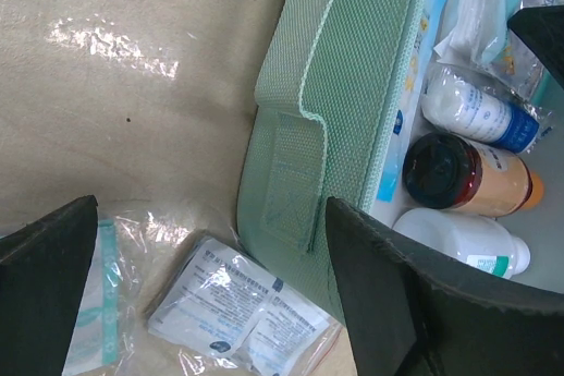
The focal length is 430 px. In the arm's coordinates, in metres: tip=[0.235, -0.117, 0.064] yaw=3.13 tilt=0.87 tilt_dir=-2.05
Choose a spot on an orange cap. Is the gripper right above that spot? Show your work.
Orange cap: at (537, 184)
Where the gripper would land: (160, 180)
Gap right in the image ≈ 0.241 m
Gap up in the image ≈ -0.017 m
Image right, in the arm's axes = (cos(yaw), sin(yaw)) = (cos(3.13), sin(3.13)) = (-1.000, 0.012)
Image up, in the arm's axes = (-sin(yaw), cos(yaw)) = (-0.012, -1.000)
Move = gap right × image right + gap up × image up = 0.241 × (-1.000, 0.012) + (-0.017) × (-0.012, -1.000) = (-0.241, 0.020) m
New position = tip + move = (0.235, -0.117) + (-0.241, 0.020) = (-0.006, -0.097) m
Length of the move = √((-0.241)² + 0.020²) = 0.242 m
Lined up (within 0.02 m)? 0.242 ≥ 0.02, so no
